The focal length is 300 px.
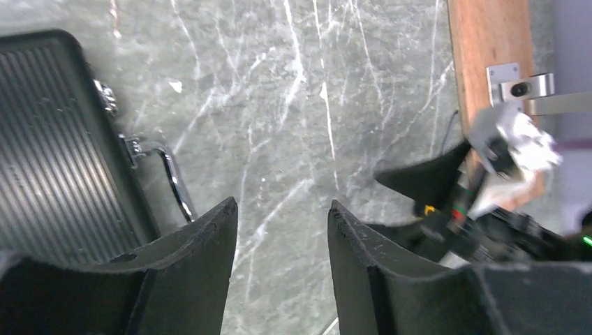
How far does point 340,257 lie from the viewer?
0.108m

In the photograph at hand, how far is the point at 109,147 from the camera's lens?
229 mm

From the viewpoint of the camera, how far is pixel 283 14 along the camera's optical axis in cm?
35.9

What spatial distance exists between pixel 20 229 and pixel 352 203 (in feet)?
1.111

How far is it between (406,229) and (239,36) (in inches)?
10.48

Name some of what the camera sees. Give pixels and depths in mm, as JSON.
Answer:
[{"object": "case", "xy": [56, 160], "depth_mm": 214}]

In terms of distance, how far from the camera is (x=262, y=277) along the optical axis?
356 millimetres

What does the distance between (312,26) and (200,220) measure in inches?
13.29

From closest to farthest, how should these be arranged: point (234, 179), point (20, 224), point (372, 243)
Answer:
point (372, 243) < point (20, 224) < point (234, 179)

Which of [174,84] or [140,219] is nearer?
[140,219]

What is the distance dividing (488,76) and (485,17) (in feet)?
0.332

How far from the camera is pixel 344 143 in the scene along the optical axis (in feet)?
1.325

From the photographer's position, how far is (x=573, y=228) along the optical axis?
2.317 ft

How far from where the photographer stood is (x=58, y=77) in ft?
0.700

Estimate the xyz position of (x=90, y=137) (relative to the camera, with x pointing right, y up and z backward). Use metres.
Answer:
(-0.153, 0.024, -0.223)

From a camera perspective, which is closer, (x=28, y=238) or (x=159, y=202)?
(x=28, y=238)

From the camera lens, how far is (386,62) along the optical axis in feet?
1.423

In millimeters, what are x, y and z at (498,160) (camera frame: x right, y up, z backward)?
(141, 6, -208)
